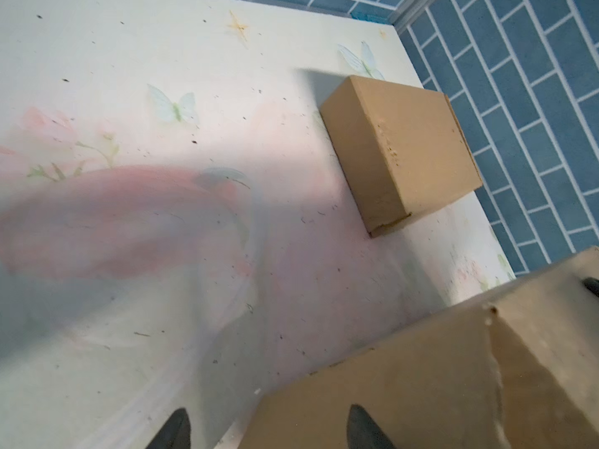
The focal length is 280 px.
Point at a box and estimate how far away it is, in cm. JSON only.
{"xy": [398, 140], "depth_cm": 34.3}
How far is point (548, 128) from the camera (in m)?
0.543
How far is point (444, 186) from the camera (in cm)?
38.4
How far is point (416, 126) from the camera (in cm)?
38.2
